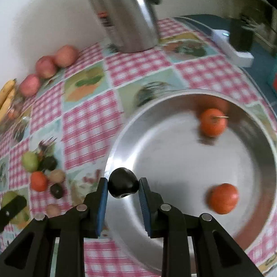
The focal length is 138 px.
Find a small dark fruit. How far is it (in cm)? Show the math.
Position in the image: (122, 185)
Edge pixels: (117, 168), (127, 195)
Span in the image = √((127 − 117)² + (195 − 168)²) = 29 px
Physical span ≈ 2.6 cm
Distance = focal length × physical span / span in the image = 138 × 2.6 / 29 = 12.4 cm
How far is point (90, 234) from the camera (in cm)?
6.4
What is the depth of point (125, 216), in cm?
15.4
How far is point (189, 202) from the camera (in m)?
0.14
